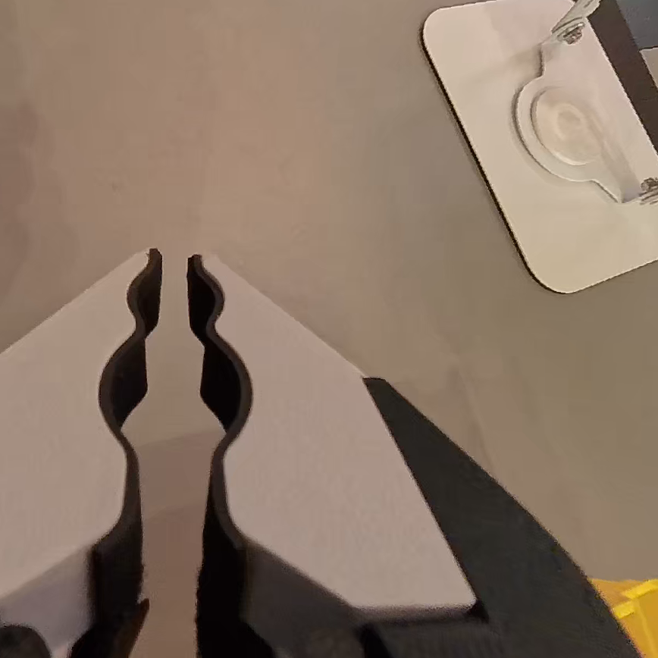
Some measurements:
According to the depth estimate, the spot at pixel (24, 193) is 30.1 centimeters from the camera.
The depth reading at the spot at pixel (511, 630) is 6.9 centimeters.
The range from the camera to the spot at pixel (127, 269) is 11.6 centimeters.
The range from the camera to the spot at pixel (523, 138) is 48.8 centimeters.
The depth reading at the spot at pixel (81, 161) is 32.2 centimeters.
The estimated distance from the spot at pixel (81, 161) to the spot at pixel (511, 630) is 32.6 centimeters.
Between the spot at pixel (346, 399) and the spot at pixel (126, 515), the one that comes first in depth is the spot at pixel (126, 515).
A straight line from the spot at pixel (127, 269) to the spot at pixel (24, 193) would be 23.3 centimeters long.
